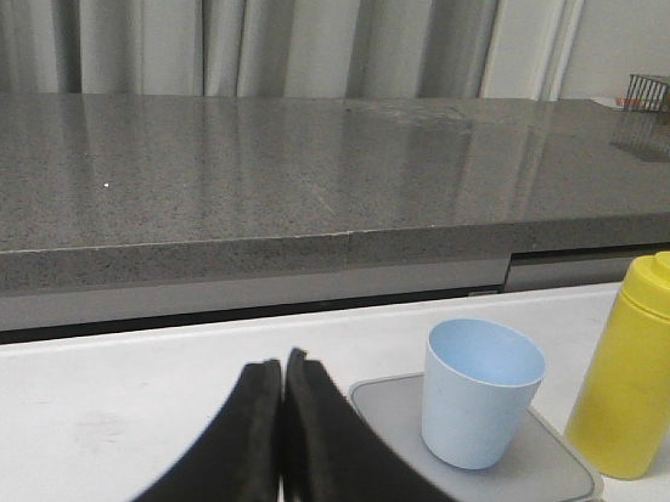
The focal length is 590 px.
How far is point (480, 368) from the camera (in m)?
0.41
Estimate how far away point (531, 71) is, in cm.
127.0
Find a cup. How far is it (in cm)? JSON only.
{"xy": [484, 368], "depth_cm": 41.2}
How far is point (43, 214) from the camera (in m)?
0.58
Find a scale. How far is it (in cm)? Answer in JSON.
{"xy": [541, 492], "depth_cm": 39.2}
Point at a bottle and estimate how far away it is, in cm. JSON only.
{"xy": [617, 426], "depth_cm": 45.2}
